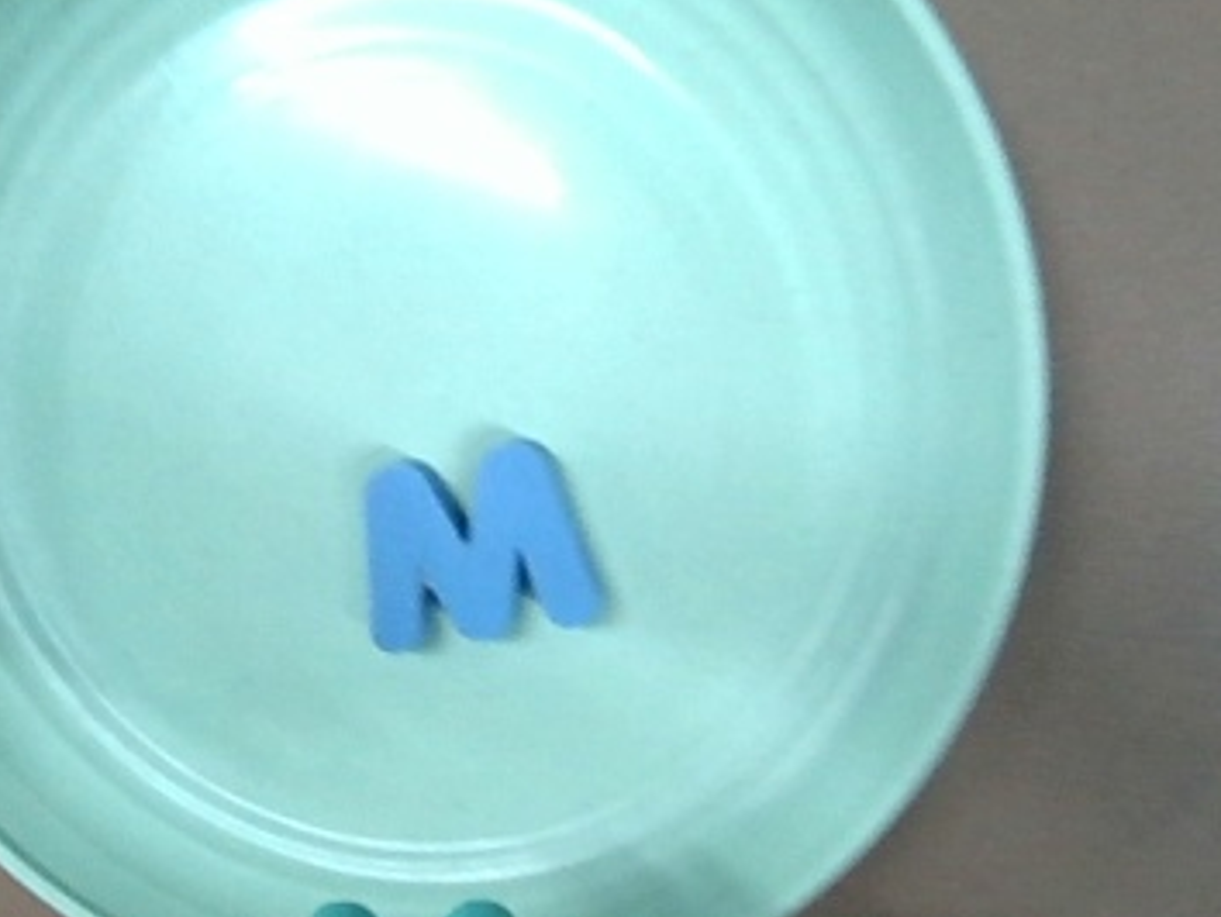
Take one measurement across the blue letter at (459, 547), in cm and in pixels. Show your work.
Actual size ~ 3.5 cm
Edges: (371, 561), (579, 529)
Size in the image = sqrt((579 - 371)**2 + (561 - 529)**2) = 210 px
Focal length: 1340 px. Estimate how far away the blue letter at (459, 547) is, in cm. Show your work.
Depth = focal length * actual size / size in the image = 1340 * 3.5 / 210 = 22.3 cm
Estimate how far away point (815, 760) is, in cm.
20.7
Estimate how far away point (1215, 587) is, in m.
0.207
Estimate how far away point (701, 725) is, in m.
0.218
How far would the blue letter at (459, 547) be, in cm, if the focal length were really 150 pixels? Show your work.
Depth = focal length * actual size / size in the image = 150 * 3.5 / 210 = 2.5 cm
